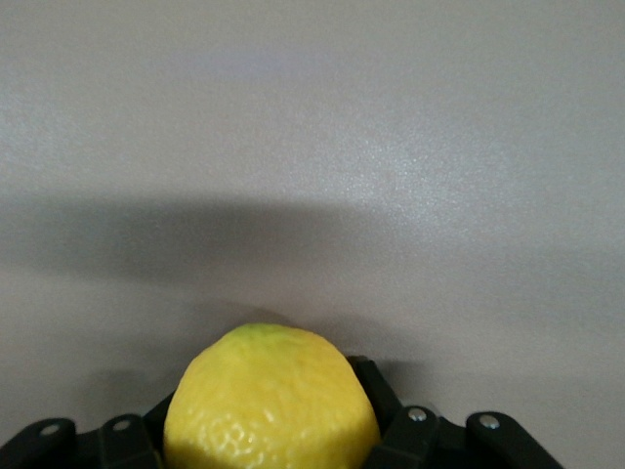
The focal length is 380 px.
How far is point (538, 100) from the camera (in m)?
0.14
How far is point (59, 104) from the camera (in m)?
0.14
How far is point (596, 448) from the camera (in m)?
0.15
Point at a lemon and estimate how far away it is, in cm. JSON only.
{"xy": [270, 398], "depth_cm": 9.6}
